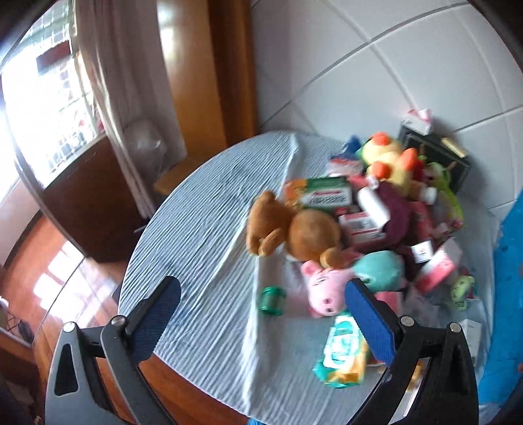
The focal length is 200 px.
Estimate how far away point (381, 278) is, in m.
0.268
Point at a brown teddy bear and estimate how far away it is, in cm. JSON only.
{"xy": [291, 229], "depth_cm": 35.3}
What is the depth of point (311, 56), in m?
0.538
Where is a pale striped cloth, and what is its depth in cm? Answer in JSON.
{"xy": [203, 229], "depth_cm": 47.6}
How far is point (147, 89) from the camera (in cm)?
99.9
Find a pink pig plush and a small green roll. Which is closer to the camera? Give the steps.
Pink pig plush: pixel (324, 288), depth ≈ 27.9 cm
Small green roll: pixel (272, 301), depth ≈ 32.2 cm
Compare the depths: 27.9 < 32.2
Closer to the camera: pink pig plush
